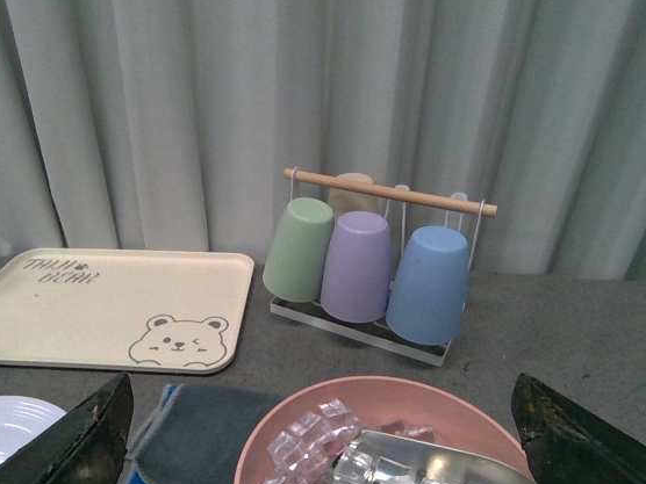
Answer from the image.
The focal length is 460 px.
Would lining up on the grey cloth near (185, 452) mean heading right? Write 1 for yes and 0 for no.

0

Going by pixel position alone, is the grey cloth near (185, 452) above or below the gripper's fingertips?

The grey cloth near (185, 452) appears below the gripper's fingertips in the image.

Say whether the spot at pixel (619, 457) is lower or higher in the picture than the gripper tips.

The spot at pixel (619, 457) is lower in the picture.

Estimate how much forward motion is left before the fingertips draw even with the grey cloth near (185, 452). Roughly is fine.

Around 20cm to go.

